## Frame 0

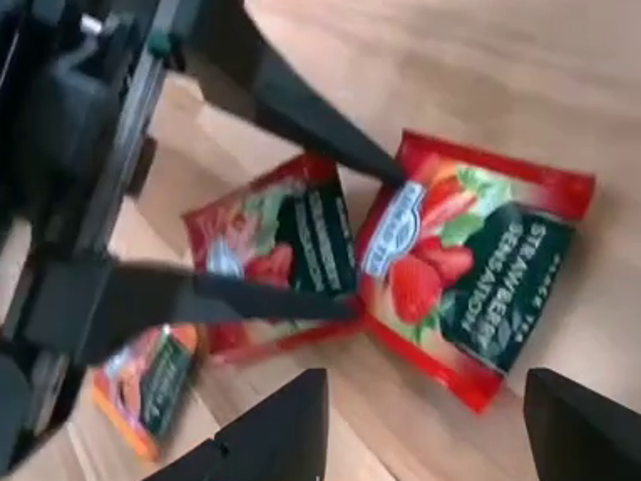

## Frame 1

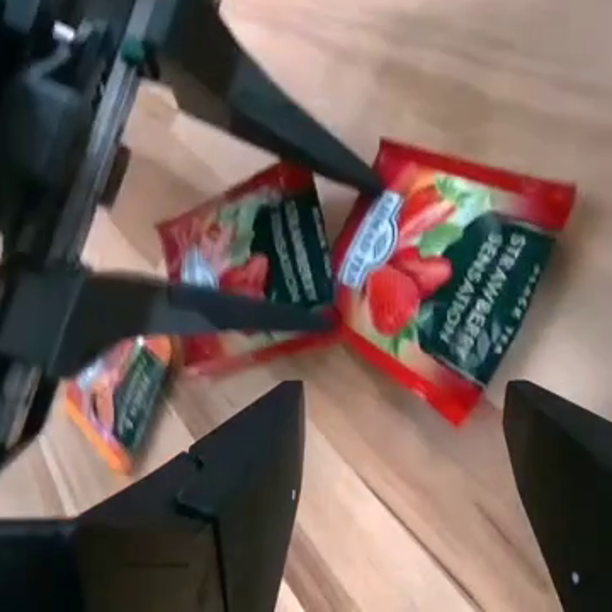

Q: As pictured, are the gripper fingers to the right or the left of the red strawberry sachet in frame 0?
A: left
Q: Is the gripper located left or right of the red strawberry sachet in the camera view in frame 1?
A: left
